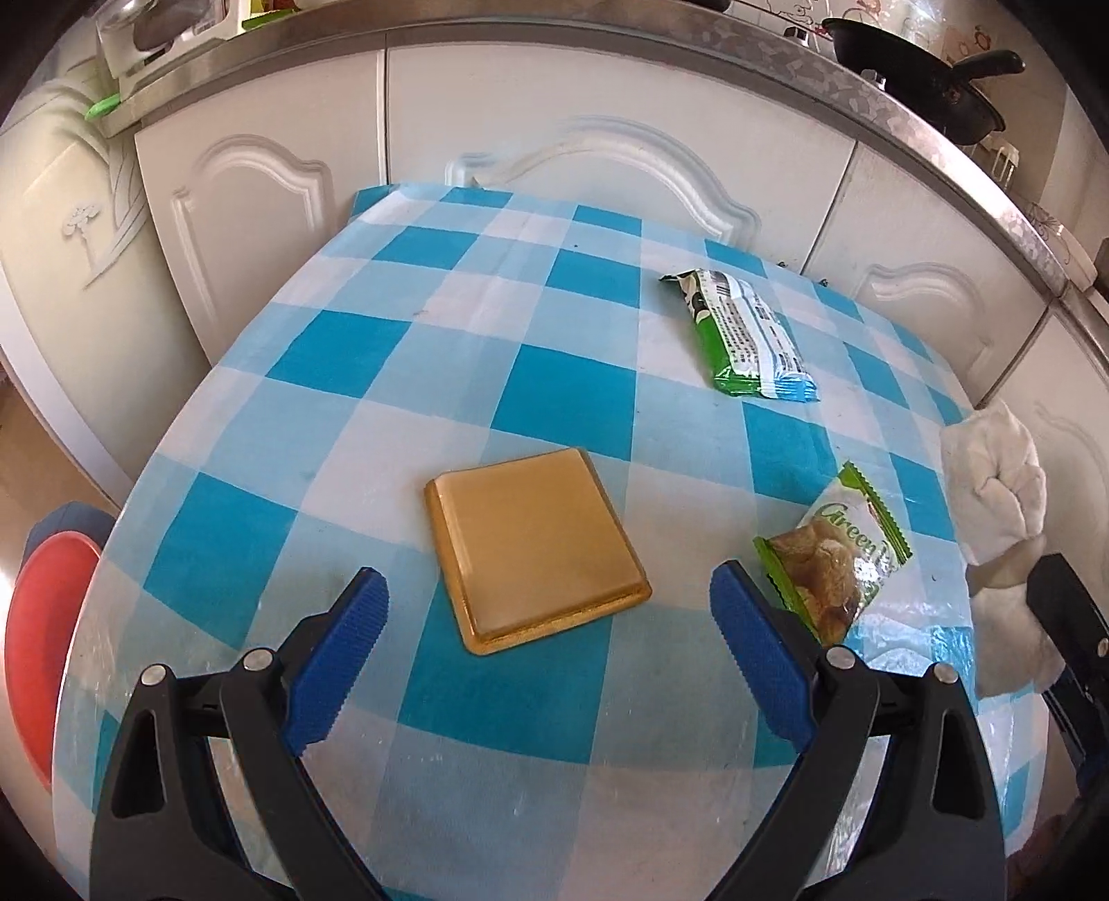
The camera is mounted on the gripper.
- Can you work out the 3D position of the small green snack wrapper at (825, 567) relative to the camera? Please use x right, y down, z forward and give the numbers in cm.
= [10.0, 4.1, 12.5]
